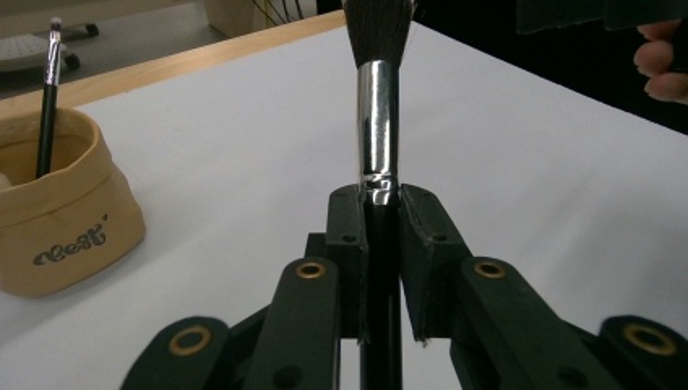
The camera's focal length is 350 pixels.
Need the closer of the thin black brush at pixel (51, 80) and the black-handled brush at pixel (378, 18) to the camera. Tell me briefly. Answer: That's the black-handled brush.
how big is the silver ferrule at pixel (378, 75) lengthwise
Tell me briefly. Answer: 0.038 metres or so.
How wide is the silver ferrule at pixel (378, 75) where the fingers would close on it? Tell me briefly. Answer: Probably around 0.010 metres.
